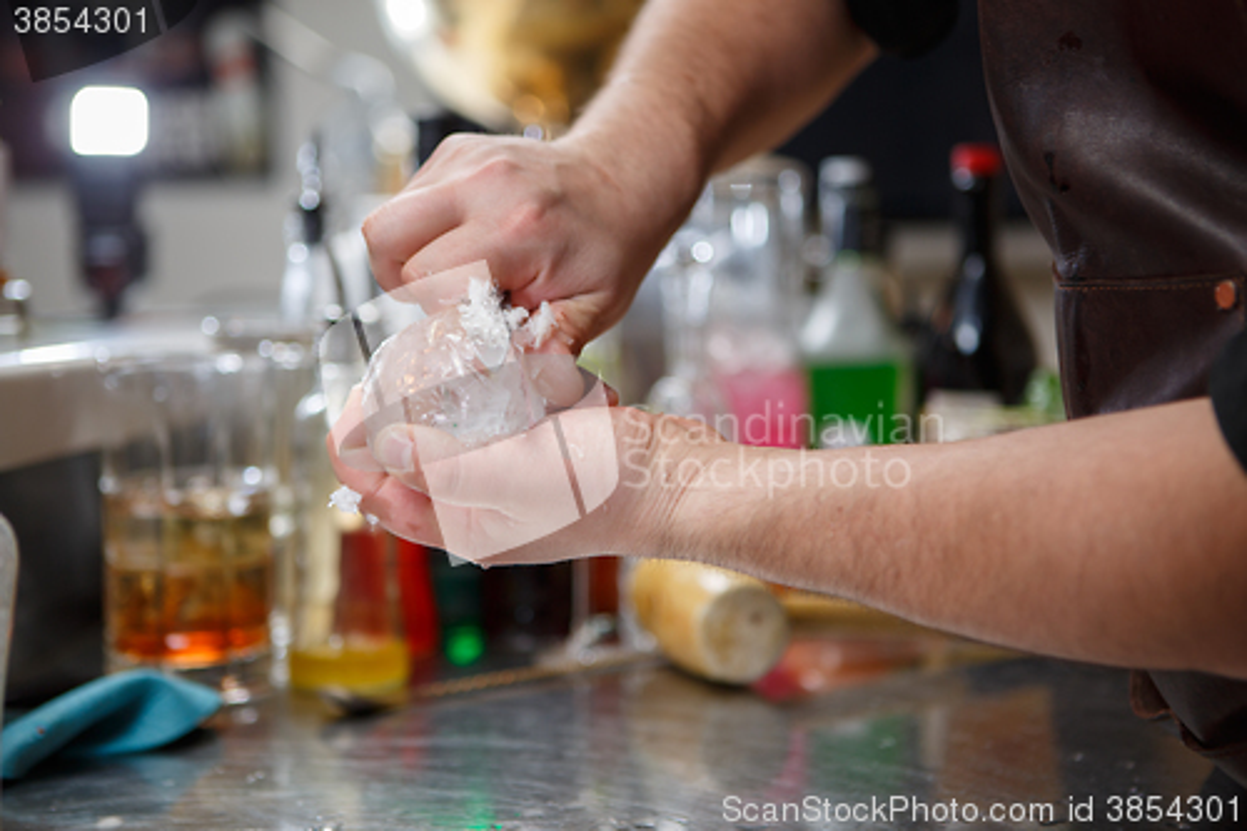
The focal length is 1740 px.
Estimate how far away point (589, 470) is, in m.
0.62
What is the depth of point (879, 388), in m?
1.18
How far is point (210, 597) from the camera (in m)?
0.87
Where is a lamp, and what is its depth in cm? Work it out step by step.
Position in the image: (108, 188)
Edge pixels: (105, 88), (113, 315)
Apparent span = sqrt((113 - 105)^2 + (315 - 88)^2) = 227 px
Real span: about 16.3 cm
Depth = focal length * real span / apparent span = 1740 * 16.3 / 227 = 124.9 cm
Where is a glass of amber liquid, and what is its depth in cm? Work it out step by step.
Position in the image: (190, 517)
Edge pixels: (188, 358), (195, 680)
Apparent span = sqrt((195 - 188)^2 + (680 - 358)^2) = 322 px
Real span: about 16.3 cm
Depth = focal length * real span / apparent span = 1740 * 16.3 / 322 = 88.1 cm
